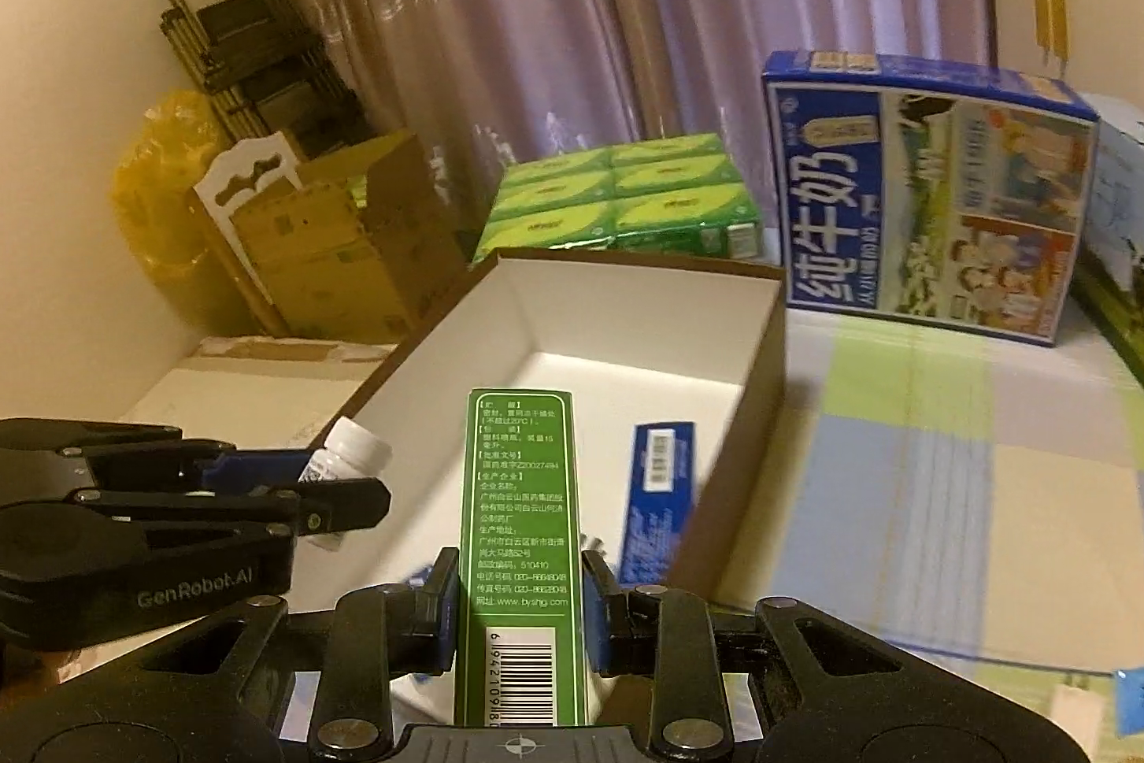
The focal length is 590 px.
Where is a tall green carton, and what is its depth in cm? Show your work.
Position in the image: (522, 531)
Edge pixels: (459, 558), (580, 558)
Size in pixels = 580 − 459 = 121 px
Actual size ≈ 2.7 cm
Distance from the camera = focal length × actual size / size in pixels = 590 × 2.7 / 121 = 13.2 cm
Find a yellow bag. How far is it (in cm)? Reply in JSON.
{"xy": [150, 209], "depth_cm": 117.1}
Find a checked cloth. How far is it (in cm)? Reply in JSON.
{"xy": [955, 476], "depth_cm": 33.3}
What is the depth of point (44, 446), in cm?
15.4
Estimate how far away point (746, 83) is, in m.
1.172
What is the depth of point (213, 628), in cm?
7.8
